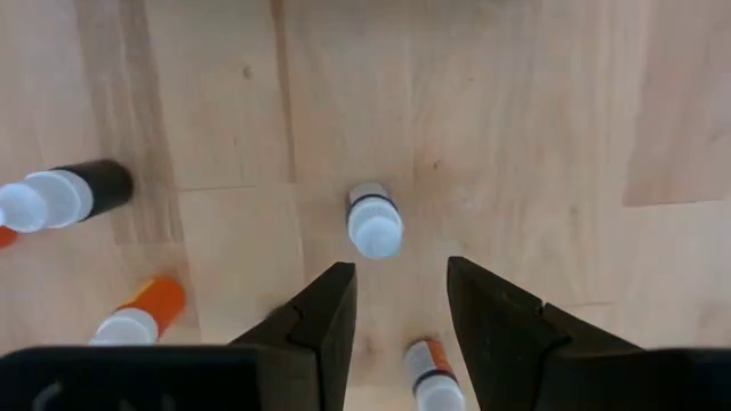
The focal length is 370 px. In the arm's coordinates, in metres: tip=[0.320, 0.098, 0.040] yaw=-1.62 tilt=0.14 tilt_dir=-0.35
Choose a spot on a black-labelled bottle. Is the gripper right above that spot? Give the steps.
Black-labelled bottle: pixel (64, 194)
Where the gripper would land: (388, 228)
Offset right in the picture ~ -0.100 m
Offset up in the picture ~ 0.022 m
Picture right, in the arm's axes = (cos(yaw), sin(yaw)) = (cos(-1.62), sin(-1.62)) = (-0.049, -0.999)
Picture up, in the arm's axes = (-sin(yaw), cos(yaw)) = (0.999, -0.049)
Move = offset right * picture right + offset up * picture up = -0.100 * (-0.049, -0.999) + 0.022 * (0.999, -0.049) = (0.027, 0.099) m
Goal = tip + move = (0.320, 0.098) + (0.027, 0.099) = (0.347, 0.197) m
Length of the move = sqrt(0.027**2 + 0.099**2) = 0.103 m
Lined up (within 0.02 m)? 0.103 >= 0.02, so no
